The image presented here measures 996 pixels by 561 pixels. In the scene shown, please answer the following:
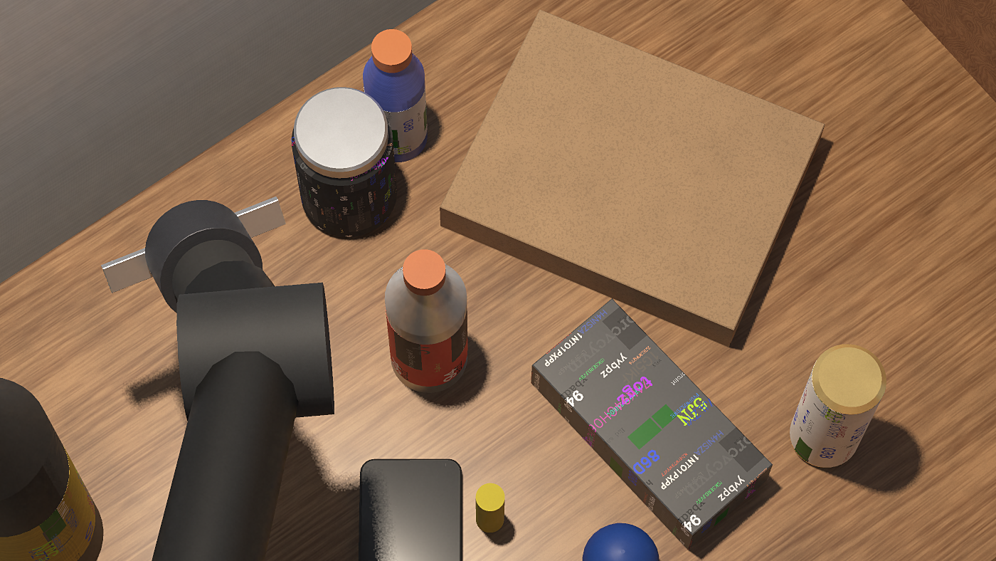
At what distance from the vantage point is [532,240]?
176.7 centimetres

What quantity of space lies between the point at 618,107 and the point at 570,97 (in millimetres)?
39

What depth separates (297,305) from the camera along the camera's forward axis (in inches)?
56.57

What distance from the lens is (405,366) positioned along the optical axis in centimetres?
172.0

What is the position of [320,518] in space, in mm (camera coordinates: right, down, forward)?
(-133, 179, 1721)

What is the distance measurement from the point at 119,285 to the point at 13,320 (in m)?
0.23

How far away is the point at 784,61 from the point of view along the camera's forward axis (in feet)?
6.13

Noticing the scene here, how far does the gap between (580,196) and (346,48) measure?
40.0cm

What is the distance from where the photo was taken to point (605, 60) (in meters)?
1.83

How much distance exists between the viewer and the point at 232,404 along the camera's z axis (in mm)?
1391

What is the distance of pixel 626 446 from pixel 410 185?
28.6cm

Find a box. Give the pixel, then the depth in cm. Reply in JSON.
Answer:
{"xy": [632, 176], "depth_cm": 178.8}

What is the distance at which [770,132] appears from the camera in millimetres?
1803

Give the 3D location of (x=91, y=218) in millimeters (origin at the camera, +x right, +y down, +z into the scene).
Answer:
(-362, -55, 2038)

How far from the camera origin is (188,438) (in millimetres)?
1386
